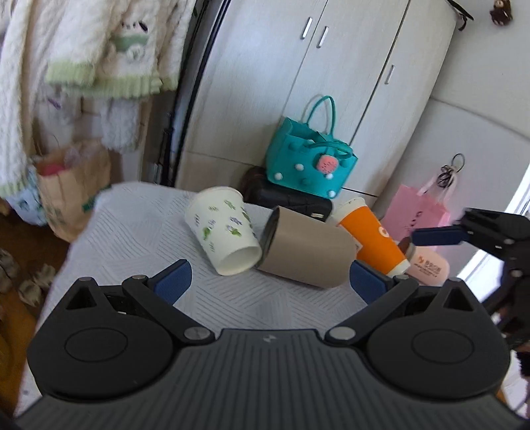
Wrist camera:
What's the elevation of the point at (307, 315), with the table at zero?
0.0 in
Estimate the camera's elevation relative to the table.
7.8 in
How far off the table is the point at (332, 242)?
2.5 in
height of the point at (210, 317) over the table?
0.0 in
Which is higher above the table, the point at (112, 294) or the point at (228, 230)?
the point at (112, 294)
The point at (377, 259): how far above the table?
1.6 in
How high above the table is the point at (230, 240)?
1.8 in
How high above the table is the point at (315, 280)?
0.9 in
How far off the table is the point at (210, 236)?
1.4 in
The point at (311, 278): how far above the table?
0.9 in
